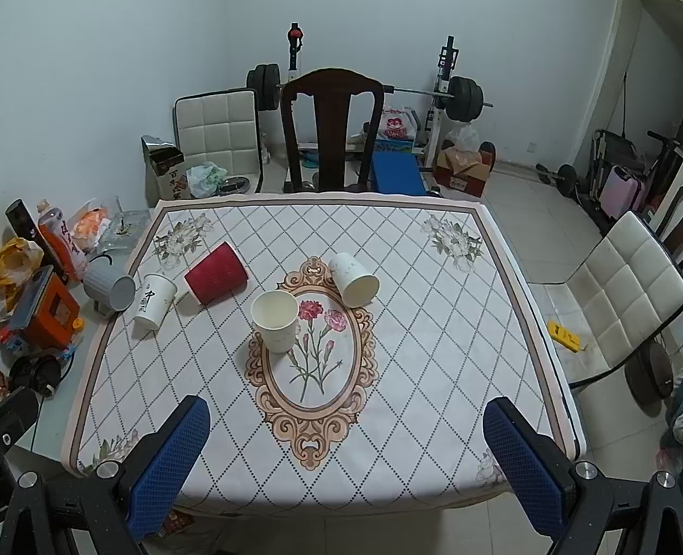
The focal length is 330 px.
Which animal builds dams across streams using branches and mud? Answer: Beavers build dams across streams using branches and mud.
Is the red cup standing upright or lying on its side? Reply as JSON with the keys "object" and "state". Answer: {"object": "red cup", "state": "lying on its side"}
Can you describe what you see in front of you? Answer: Several cups sit on a table covered with a patterned cloth, with chairs around it, a barbell on a rack behind, and assorted household items along the left side.
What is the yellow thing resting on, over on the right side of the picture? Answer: A white padded chair
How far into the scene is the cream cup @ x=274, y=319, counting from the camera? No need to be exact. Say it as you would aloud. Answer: forty-nine centimetres
